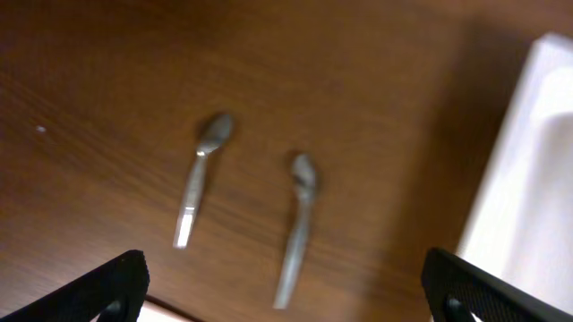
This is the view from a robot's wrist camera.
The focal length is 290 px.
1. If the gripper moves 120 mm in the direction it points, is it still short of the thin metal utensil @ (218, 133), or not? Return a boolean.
true
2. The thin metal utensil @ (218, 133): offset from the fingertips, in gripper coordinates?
6.4 cm left, 2.4 cm down, 18.5 cm forward
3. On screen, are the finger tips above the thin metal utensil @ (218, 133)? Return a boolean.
false
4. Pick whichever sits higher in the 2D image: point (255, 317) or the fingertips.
the fingertips
